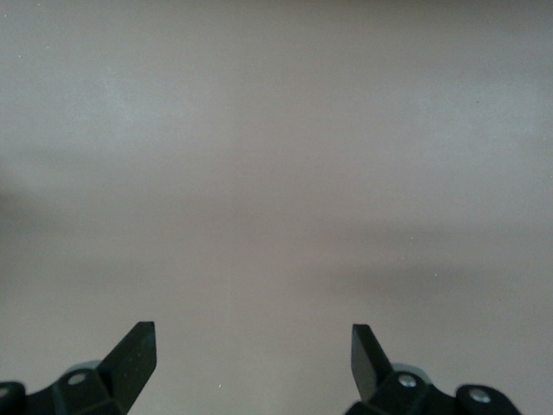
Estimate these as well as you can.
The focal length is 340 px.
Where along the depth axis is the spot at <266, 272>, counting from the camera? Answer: 0.568 metres from the camera.
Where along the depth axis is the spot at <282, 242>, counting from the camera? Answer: 0.560 metres from the camera.
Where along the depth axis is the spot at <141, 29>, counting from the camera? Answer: 0.501 metres from the camera.
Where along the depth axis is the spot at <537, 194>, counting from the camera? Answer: 0.555 metres from the camera.
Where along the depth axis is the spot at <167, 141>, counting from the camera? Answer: 0.529 metres from the camera.
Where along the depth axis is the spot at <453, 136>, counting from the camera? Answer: 0.537 metres from the camera.
